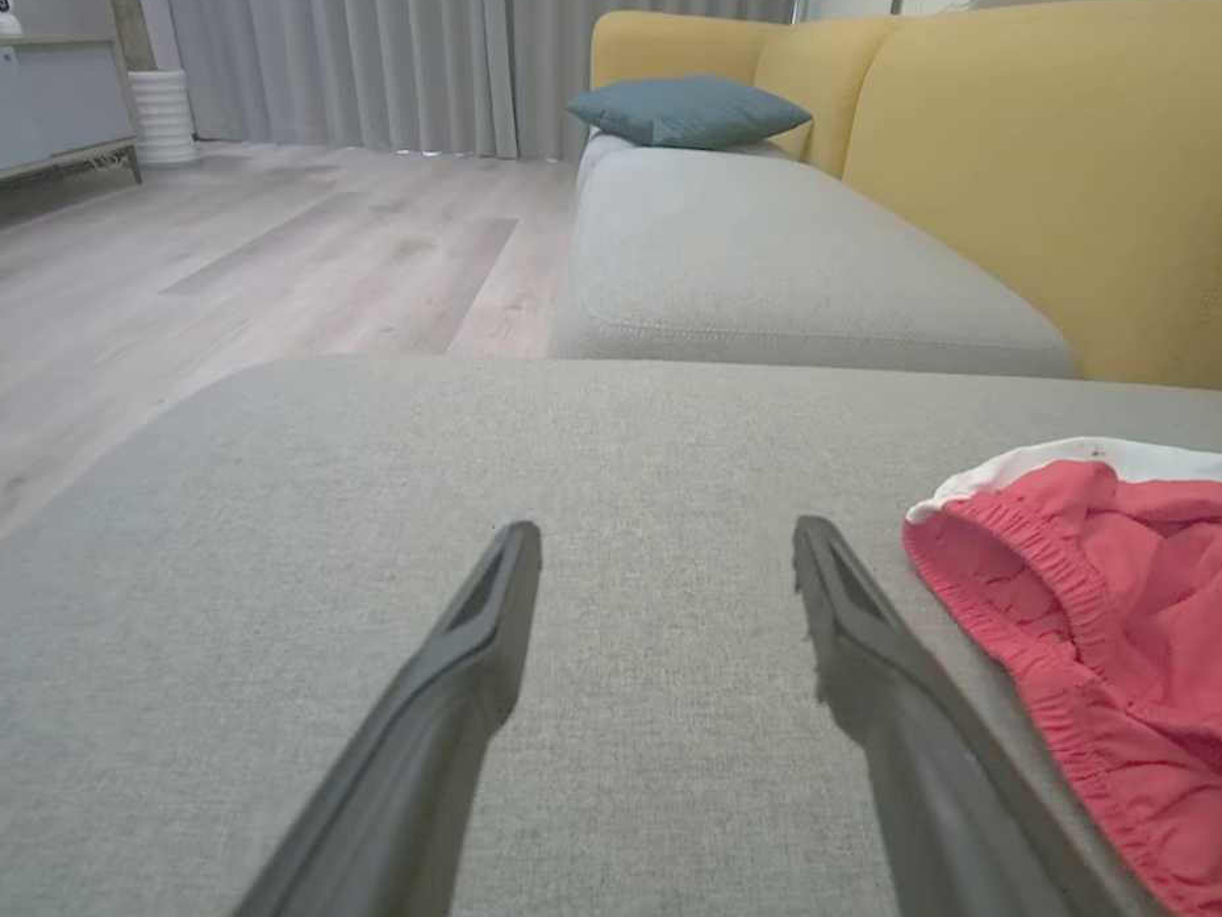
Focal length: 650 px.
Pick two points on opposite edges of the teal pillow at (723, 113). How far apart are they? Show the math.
Actual size: about 62.5 cm
Edge pixels: (572, 113), (809, 113)
Size in the image = 809 - 572 = 237 px
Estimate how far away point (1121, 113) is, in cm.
67.5
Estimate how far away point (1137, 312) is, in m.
0.652
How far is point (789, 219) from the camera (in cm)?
87.7
